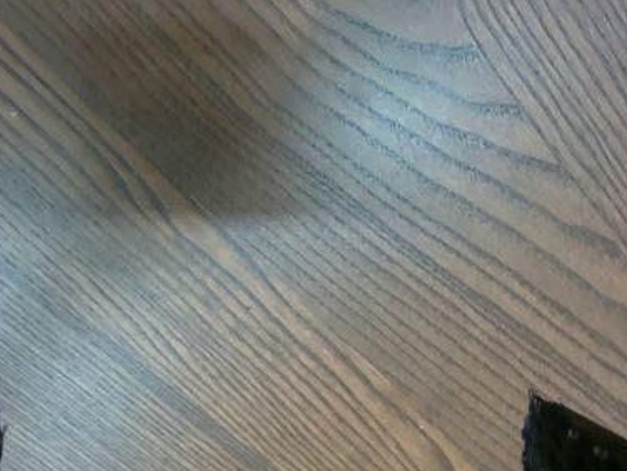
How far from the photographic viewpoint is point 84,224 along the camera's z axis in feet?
0.709

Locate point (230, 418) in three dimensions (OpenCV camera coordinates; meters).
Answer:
(-0.040, 0.088, 0.260)

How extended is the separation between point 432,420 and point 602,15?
19.4cm

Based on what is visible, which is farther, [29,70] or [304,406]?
[304,406]

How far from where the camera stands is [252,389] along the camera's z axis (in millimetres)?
255

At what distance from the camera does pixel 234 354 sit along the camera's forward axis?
0.247 metres

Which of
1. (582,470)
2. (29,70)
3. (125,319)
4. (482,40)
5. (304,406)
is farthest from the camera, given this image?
(304,406)

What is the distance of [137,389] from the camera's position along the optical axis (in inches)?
9.72

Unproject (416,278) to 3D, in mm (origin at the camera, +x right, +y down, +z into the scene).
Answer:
(45, 19, 245)

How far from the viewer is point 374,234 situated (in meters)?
0.235

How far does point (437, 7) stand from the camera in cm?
20.6

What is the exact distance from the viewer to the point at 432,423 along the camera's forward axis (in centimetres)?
27.7

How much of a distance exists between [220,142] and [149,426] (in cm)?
14.2

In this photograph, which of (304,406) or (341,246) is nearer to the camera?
(341,246)

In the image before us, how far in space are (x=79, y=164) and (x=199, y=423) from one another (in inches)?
5.30

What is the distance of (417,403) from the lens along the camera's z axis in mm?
271

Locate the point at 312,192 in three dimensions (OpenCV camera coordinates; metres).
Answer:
(-0.001, -0.018, 0.225)

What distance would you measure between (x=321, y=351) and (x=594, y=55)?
6.59 inches

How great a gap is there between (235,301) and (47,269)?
0.081m

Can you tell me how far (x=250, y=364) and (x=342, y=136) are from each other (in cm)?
11.2

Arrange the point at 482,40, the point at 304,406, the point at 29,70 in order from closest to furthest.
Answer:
the point at 29,70
the point at 482,40
the point at 304,406

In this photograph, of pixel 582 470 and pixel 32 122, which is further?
pixel 32 122

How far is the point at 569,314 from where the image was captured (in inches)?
10.39
